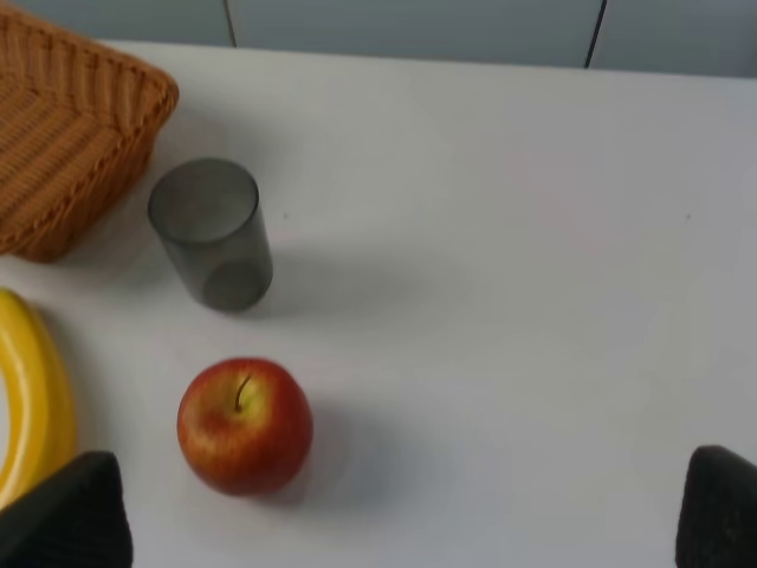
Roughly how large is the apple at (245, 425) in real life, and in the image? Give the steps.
Actual size ≈ 7.8 cm
Edges: (245, 359), (245, 495)
Size in pixels = 495 - 359 = 136 px
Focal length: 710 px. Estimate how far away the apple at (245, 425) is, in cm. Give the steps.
Depth = focal length · actual size / size in pixels = 710 · 7.8 / 136 = 40.7 cm
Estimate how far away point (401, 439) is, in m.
0.47
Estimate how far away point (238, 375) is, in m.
0.42
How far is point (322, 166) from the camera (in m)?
0.59
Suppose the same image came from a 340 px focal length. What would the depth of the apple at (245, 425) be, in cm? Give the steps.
Depth = focal length · actual size / size in pixels = 340 · 7.8 / 136 = 19.5 cm
